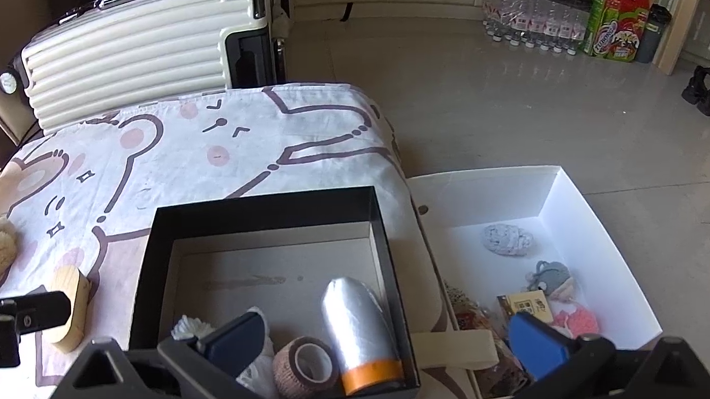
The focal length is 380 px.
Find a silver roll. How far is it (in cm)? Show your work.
Location: (355, 319)
Edge pixels: (331, 340), (389, 323)
Size in the image = √((389 - 331)² + (340 - 323)²) = 60 px
Real size ≈ 4.5 cm
Distance = focal length × real size / size in the image = 380 × 4.5 / 60 = 28.5 cm
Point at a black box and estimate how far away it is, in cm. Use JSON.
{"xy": [270, 253], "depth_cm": 34.9}
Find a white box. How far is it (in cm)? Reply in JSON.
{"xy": [538, 198], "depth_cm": 60.8}
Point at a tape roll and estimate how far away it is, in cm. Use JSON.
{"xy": [304, 367], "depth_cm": 24.5}
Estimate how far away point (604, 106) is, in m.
1.00
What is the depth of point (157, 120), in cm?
49.4
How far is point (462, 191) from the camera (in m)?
0.56
